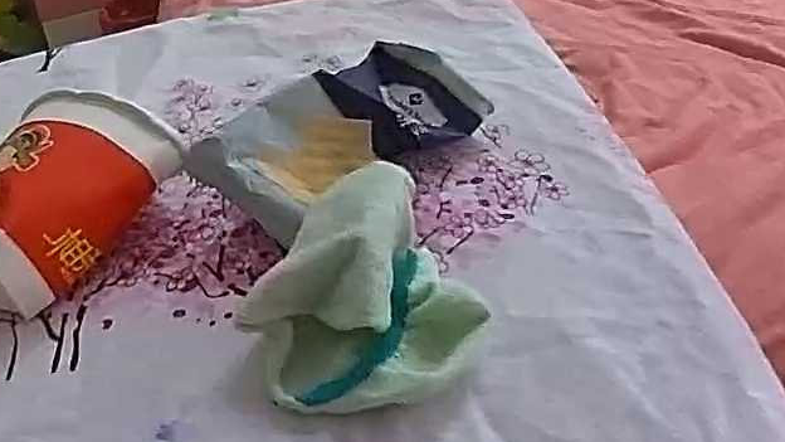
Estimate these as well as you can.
So how far is the paper cup at (74, 173) from the green cloth at (355, 315)?
114 mm.
How much jaw opening does the green cloth at (355, 315) require?
57 mm.
Work out how far the green cloth at (355, 315) is from the camera's viewpoint.
213 mm.
